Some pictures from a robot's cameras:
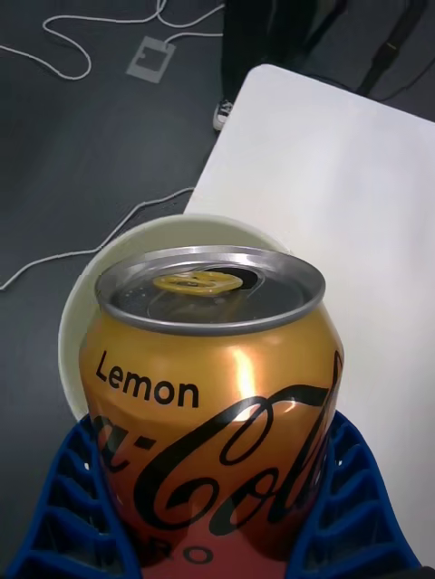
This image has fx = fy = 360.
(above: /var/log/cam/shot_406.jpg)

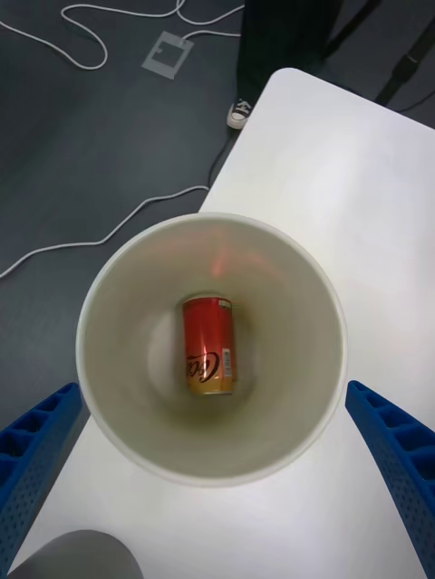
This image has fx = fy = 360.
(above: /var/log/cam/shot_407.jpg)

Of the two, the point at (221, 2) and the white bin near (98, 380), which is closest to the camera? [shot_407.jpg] the white bin near (98, 380)
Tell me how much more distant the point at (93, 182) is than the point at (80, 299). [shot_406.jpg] 113 cm
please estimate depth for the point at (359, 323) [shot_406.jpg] 54 cm
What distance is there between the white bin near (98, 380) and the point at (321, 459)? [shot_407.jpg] 35 cm
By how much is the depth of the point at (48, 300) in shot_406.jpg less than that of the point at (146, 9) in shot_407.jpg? 40 cm
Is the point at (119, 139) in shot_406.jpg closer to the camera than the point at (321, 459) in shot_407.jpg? no
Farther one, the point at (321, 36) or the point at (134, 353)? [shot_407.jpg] the point at (321, 36)
